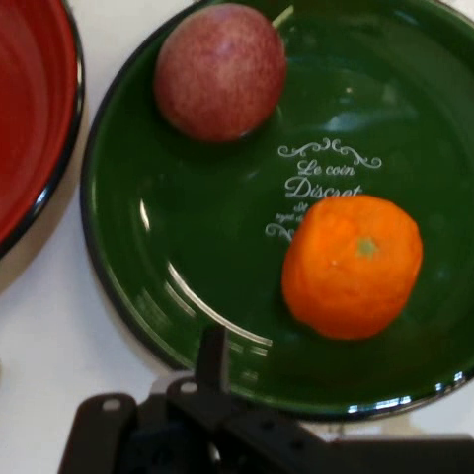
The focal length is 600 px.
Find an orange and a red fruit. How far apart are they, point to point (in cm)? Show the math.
Orange: at (352, 265), depth ≈ 24.4 cm
Red fruit: at (220, 71), depth ≈ 26.8 cm
Gap across the image ≈ 10.2 cm
Depth gap = 26.8 − 24.4 = 2.4 cm
Straight-line distance = √(gap across the image² + depth gap²) = √(10.2² + 2.4²) = 10.5 cm
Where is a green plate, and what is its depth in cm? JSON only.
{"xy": [179, 246], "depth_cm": 29.9}
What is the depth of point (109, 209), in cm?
28.3
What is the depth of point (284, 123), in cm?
31.8
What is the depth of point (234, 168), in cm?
31.2
